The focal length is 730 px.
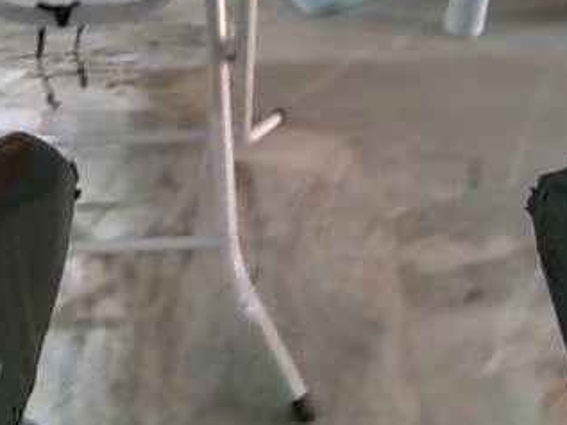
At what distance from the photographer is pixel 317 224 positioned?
1.14 m

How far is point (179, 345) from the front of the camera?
0.98 meters

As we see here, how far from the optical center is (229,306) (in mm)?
1028

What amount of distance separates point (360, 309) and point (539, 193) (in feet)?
3.09

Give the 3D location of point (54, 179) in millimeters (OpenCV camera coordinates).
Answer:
(-29, -4, 90)

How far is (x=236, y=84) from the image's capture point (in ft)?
3.02

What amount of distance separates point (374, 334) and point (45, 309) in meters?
0.94

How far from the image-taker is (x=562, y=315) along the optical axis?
0.10 metres

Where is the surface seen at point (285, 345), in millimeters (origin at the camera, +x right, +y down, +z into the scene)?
(2, 178, 991)

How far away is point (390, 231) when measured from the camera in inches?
44.65

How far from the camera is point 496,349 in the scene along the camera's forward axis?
100.2 cm

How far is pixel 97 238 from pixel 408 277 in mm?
470

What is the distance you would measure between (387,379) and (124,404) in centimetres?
33.8

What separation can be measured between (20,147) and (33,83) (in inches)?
53.25

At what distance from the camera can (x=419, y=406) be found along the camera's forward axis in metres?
0.94

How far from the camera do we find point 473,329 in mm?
1019

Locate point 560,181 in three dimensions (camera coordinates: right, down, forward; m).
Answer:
(0.037, -0.004, 0.098)
